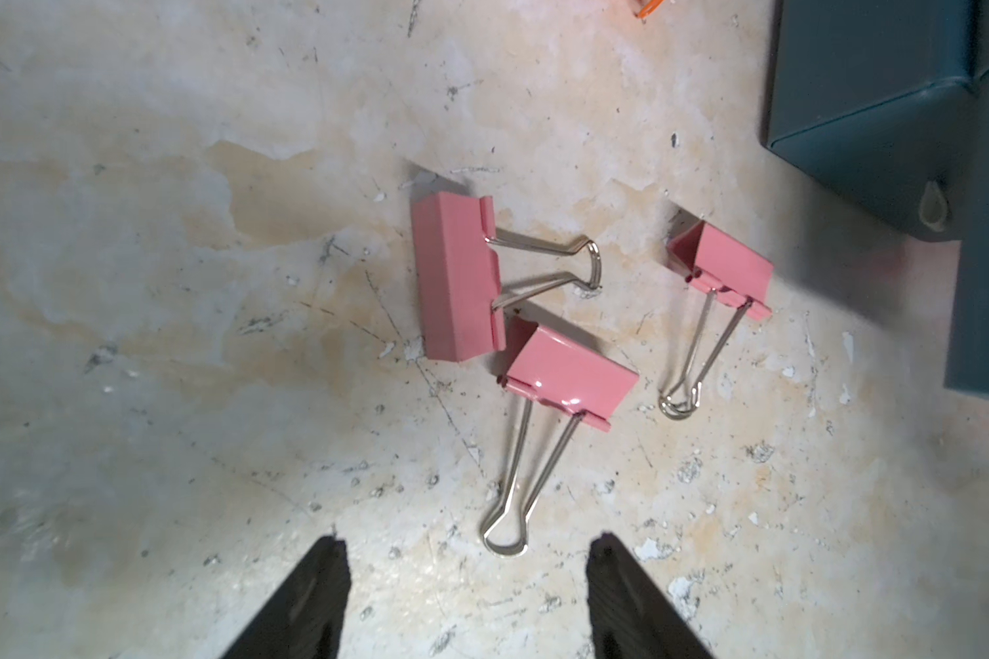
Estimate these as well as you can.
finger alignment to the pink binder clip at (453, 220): 0.008 m left and 0.047 m up
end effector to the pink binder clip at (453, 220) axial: 0.075 m
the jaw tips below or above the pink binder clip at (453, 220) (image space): below
